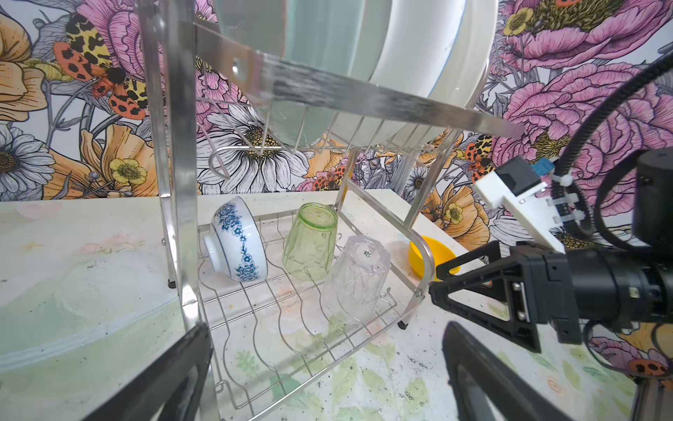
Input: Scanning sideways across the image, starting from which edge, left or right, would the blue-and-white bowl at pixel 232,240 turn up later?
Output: right
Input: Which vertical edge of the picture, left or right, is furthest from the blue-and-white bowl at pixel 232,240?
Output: right
